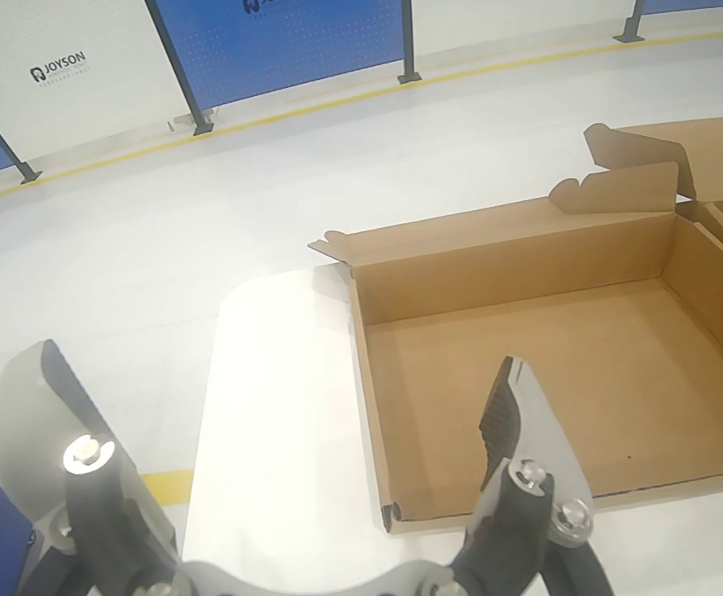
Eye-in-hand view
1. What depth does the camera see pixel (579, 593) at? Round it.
Pixel (579, 593) sits about 3 inches away.
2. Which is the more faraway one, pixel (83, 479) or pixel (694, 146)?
That would be pixel (694, 146).
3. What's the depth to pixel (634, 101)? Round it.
It's 90 inches away.
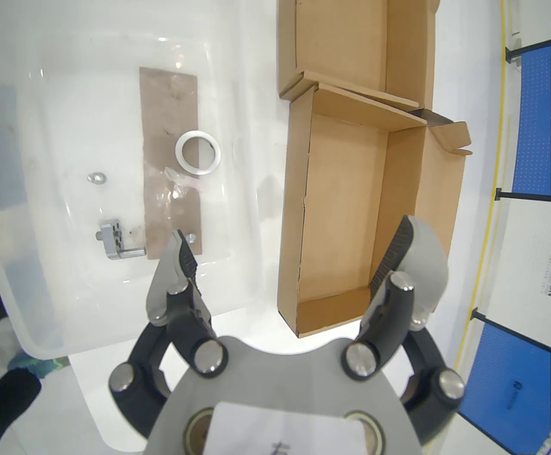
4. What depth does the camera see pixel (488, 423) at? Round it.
Pixel (488, 423) sits about 82 inches away.
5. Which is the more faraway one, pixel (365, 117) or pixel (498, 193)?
That would be pixel (498, 193).
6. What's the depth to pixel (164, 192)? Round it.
It's 9 inches away.
